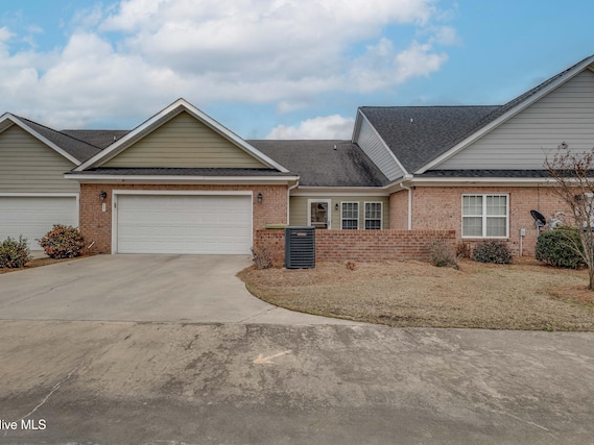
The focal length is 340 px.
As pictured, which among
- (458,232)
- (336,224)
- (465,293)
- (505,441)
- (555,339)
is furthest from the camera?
(336,224)

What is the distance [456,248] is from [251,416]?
10350 mm

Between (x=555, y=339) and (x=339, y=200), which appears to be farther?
(x=339, y=200)

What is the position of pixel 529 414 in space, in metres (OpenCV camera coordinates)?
(1.93, 1.60, 2.91)

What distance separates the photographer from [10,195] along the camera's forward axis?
45.1 feet

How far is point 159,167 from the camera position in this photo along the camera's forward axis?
13.3 meters

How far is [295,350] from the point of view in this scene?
13.2 feet

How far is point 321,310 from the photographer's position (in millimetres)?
5572

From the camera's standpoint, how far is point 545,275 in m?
8.71

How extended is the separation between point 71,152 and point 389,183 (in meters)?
13.6

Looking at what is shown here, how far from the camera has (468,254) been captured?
1185 centimetres

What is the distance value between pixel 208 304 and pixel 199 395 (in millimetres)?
2916

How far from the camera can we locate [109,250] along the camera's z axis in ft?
41.7

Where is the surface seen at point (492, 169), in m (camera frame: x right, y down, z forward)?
(7.26, -1.99, 13.00)

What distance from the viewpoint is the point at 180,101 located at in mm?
13048

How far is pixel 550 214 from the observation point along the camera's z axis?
12.7 meters

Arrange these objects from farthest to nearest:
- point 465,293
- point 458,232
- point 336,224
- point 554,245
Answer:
1. point 336,224
2. point 458,232
3. point 554,245
4. point 465,293

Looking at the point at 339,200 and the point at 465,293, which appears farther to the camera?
the point at 339,200

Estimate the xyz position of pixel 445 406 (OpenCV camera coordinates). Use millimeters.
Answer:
(1271, 1589, 2985)

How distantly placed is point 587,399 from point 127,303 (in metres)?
6.26

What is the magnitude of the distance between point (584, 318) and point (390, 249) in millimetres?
5263

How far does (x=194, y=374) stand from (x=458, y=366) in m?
2.79
